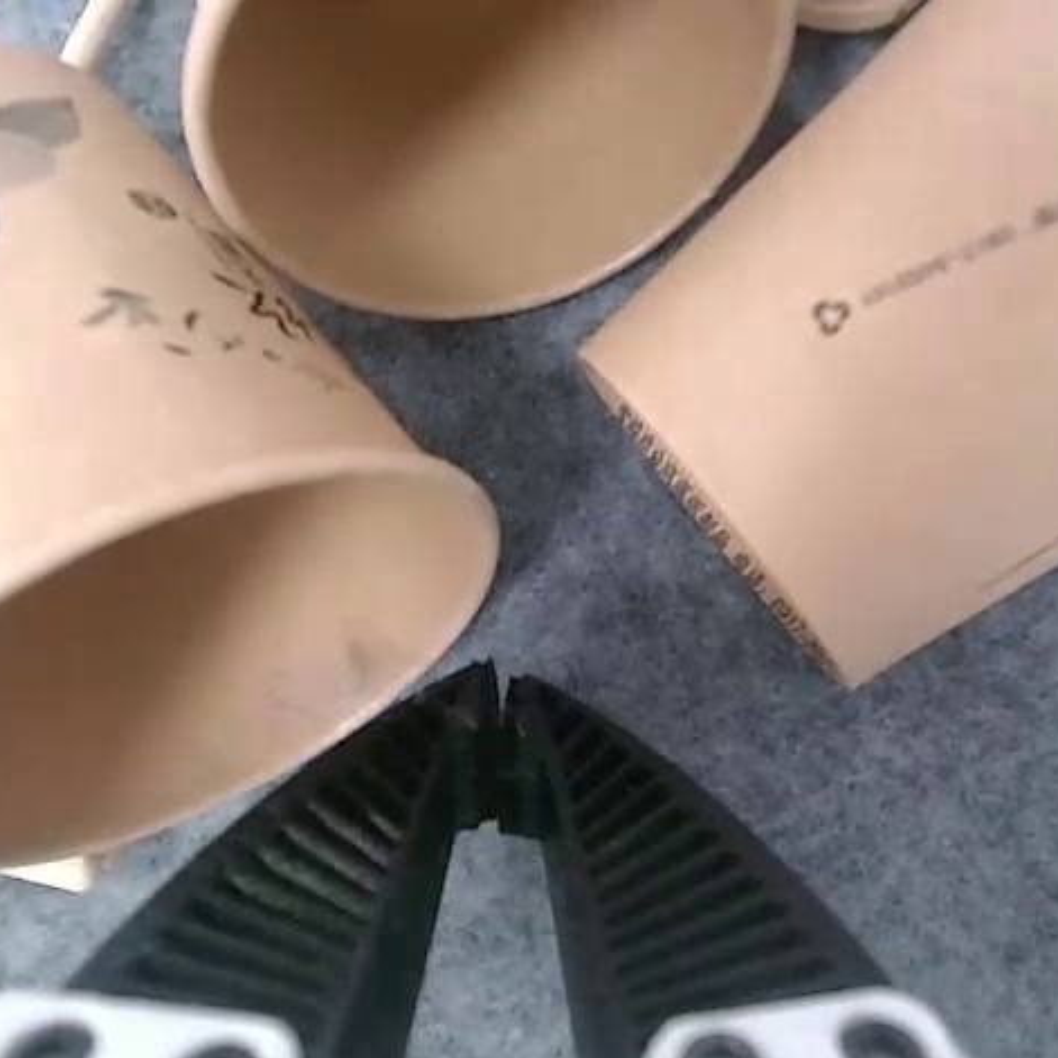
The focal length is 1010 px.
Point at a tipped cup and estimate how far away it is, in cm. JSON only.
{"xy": [126, 587], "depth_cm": 15.2}
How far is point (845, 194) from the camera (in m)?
0.105
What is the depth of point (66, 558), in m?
0.083
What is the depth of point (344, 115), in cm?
13.9
